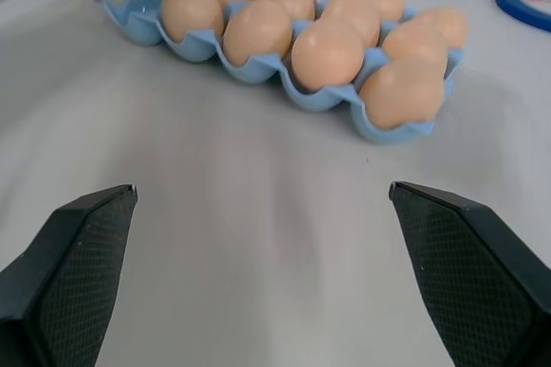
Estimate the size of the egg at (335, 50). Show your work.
Real size: about 4.3 cm
Edges: (291, 62), (362, 44)
Apparent size = sqrt((362 - 291)^2 + (62 - 44)^2) = 73 px
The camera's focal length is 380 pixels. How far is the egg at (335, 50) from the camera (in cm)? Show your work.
Distance = focal length * real size / apparent size = 380 * 4.3 / 73 = 22.4 cm
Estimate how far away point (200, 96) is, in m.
0.253
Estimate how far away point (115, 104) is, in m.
0.238
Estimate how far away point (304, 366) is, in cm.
14.0
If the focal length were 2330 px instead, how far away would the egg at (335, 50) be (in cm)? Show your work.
Distance = focal length * real size / apparent size = 2330 * 4.3 / 73 = 137.2 cm
